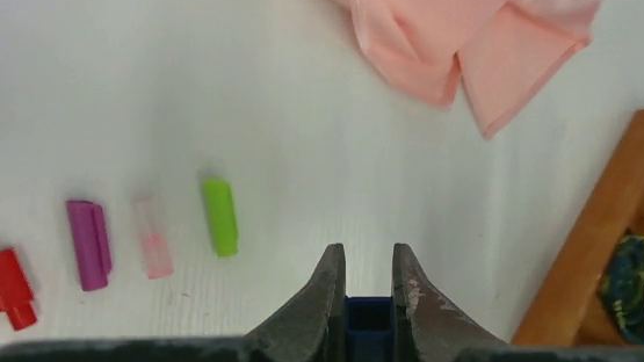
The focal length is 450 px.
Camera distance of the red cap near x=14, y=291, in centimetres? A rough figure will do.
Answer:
19 centimetres
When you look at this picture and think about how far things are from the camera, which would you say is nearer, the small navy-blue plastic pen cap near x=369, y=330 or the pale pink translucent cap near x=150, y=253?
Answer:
the small navy-blue plastic pen cap
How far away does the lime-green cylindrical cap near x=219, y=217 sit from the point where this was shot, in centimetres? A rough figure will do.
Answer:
24 centimetres
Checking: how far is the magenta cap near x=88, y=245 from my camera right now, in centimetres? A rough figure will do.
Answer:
20 centimetres
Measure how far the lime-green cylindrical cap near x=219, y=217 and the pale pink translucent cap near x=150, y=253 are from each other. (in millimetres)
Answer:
38 millimetres
